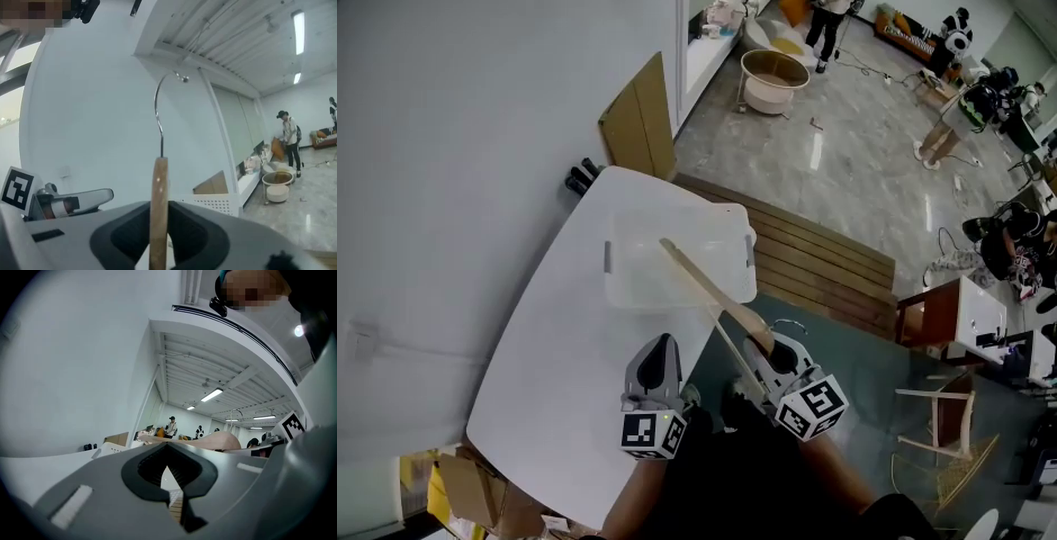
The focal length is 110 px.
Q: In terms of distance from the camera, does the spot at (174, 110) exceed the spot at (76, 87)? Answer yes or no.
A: yes
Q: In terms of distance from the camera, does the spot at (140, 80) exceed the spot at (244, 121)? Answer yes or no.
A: no
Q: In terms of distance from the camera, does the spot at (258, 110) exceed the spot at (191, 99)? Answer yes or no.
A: yes
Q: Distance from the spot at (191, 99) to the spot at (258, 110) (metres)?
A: 4.28 metres
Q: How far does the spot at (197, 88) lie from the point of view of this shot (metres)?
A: 1.55 metres
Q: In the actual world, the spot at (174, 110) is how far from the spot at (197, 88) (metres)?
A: 0.66 metres
